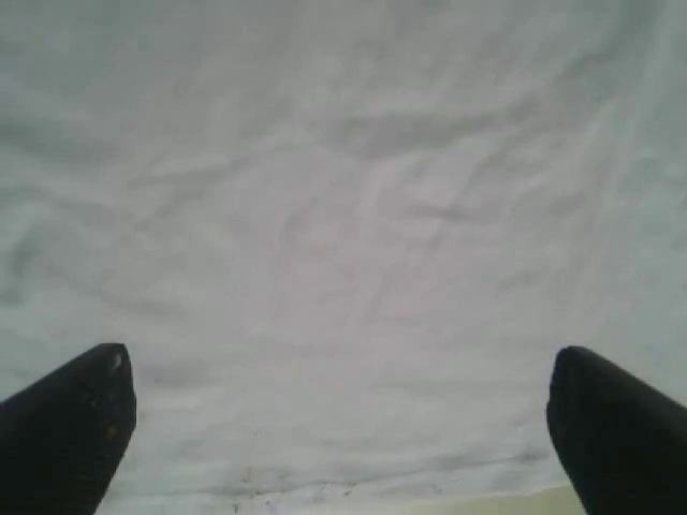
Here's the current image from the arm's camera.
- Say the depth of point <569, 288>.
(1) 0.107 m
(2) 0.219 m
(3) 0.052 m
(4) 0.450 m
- (2) 0.219 m
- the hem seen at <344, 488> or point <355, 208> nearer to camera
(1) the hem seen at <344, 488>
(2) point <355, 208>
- (2) point <355, 208>
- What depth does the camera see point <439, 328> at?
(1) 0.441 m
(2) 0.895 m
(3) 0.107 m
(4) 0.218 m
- (4) 0.218 m
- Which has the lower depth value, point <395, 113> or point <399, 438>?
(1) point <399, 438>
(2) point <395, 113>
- (2) point <395, 113>
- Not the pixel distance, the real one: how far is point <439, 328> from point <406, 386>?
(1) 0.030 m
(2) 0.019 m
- (1) 0.030 m
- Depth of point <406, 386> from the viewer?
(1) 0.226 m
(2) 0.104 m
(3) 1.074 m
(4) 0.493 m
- (1) 0.226 m
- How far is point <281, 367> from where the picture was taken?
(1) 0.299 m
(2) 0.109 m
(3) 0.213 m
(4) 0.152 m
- (3) 0.213 m
